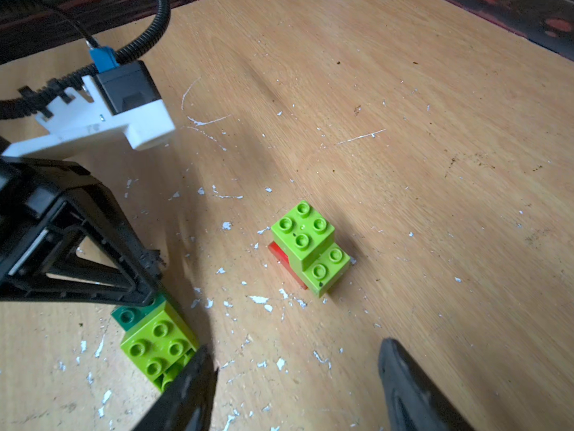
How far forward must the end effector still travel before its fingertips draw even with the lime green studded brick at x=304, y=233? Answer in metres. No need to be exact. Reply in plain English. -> Depth-wise, along the approach, the lime green studded brick at x=304, y=233 lies in front of the fingers by 0.09 metres.
